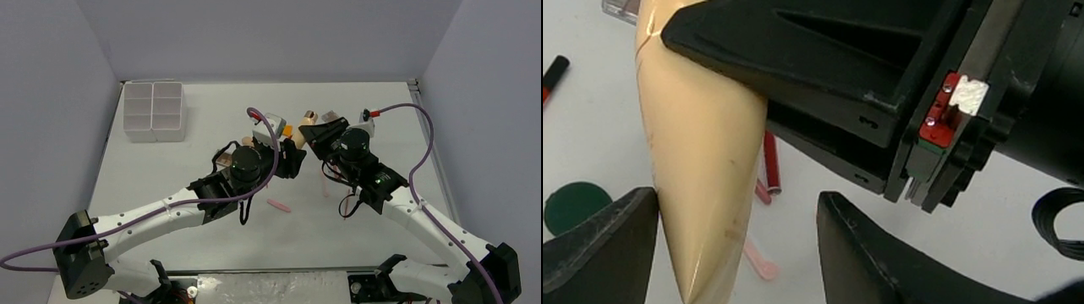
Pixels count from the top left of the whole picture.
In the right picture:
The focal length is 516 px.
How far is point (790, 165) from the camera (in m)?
0.474
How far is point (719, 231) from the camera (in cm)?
13.9
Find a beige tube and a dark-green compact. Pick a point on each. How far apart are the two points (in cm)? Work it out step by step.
Beige tube: at (698, 121), depth: about 14.7 cm
Dark-green compact: at (576, 208), depth: about 39.1 cm
Difference across the image: about 13.4 cm
Depth difference = 39.1 - 14.7 = 24.4 cm
Straight-line distance = sqrt(difference across the image^2 + depth difference^2) = sqrt(13.4^2 + 24.4^2) = 27.8 cm
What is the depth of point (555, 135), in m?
0.424
